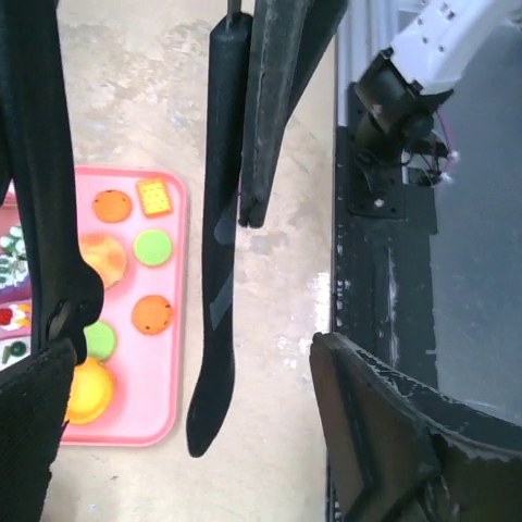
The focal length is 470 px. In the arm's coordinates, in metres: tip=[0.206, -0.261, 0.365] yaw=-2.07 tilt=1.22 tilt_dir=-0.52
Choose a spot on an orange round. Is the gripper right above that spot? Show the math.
Orange round: at (151, 314)
Where the gripper would land: (195, 420)
Error right in the image ~ -0.049 m
Error up in the image ~ 0.107 m
Image right, in the arm's axes = (cos(yaw), sin(yaw)) = (cos(-2.07), sin(-2.07)) = (-0.479, -0.878)
Image up, in the arm's axes = (-sin(yaw), cos(yaw)) = (0.878, -0.479)
Move = error right * image right + error up * image up = -0.049 * (-0.479, -0.878) + 0.107 * (0.878, -0.479) = (0.117, -0.008) m
New position = tip + move = (0.206, -0.261) + (0.117, -0.008) = (0.323, -0.269) m
Length of the move = sqrt(0.117**2 + (-0.008)**2) = 0.117 m
Lined up (within 0.02 m)? 0.117 >= 0.02, so no
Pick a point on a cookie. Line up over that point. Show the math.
Cookie: at (103, 255)
Where the gripper would land: (195, 420)
Error right in the image ~ -0.099 m
Error up in the image ~ 0.160 m
Image right, in the arm's axes = (cos(yaw), sin(yaw)) = (cos(-2.07), sin(-2.07)) = (-0.479, -0.878)
Image up, in the arm's axes = (-sin(yaw), cos(yaw)) = (0.878, -0.479)
Move = error right * image right + error up * image up = -0.099 * (-0.479, -0.878) + 0.160 * (0.878, -0.479) = (0.188, 0.010) m
New position = tip + move = (0.206, -0.261) + (0.188, 0.010) = (0.394, -0.251) m
Length of the move = sqrt(0.188**2 + 0.010**2) = 0.188 m
Already lined up (within 0.02 m)? 0.188 >= 0.02, so no
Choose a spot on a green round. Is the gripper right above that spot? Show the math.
Green round: at (151, 241)
Where the gripper would land: (195, 420)
Error right in the image ~ -0.053 m
Error up in the image ~ 0.191 m
Image right, in the arm's axes = (cos(yaw), sin(yaw)) = (cos(-2.07), sin(-2.07)) = (-0.479, -0.878)
Image up, in the arm's axes = (-sin(yaw), cos(yaw)) = (0.878, -0.479)
Move = error right * image right + error up * image up = -0.053 * (-0.479, -0.878) + 0.191 * (0.878, -0.479) = (0.193, -0.045) m
New position = tip + move = (0.206, -0.261) + (0.193, -0.045) = (0.399, -0.306) m
Length of the move = sqrt(0.193**2 + (-0.045)**2) = 0.198 m
Lined up (within 0.02 m)? 0.198 >= 0.02, so no
